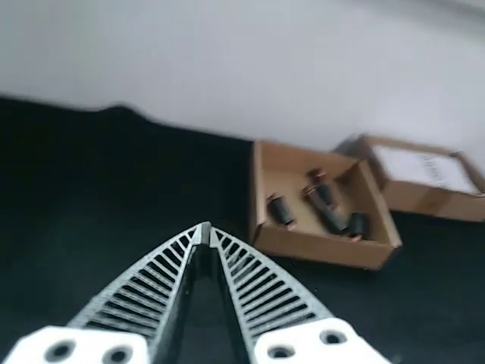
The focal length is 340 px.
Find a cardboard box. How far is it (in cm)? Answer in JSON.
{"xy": [280, 167], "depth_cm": 56.2}
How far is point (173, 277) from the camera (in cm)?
10.2
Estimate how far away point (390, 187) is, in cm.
53.3
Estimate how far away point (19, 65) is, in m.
0.520
